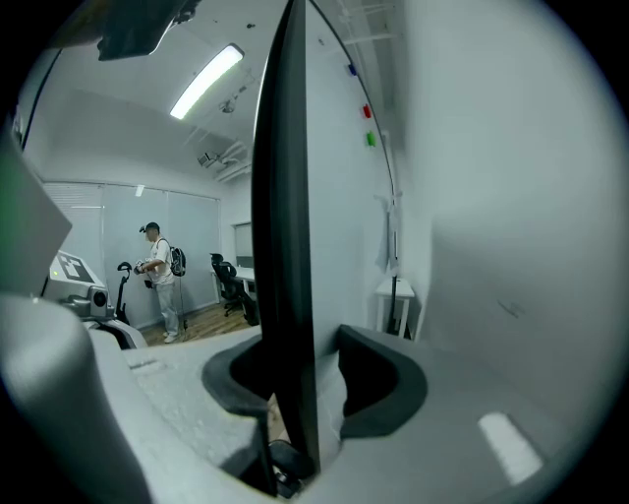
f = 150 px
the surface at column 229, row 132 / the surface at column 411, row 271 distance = 4.15 m
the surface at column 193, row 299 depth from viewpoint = 2.51 m
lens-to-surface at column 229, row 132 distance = 2.31 m
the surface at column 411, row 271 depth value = 1.85 m
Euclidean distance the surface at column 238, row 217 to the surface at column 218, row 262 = 1.39 m
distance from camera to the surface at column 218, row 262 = 2.31 m
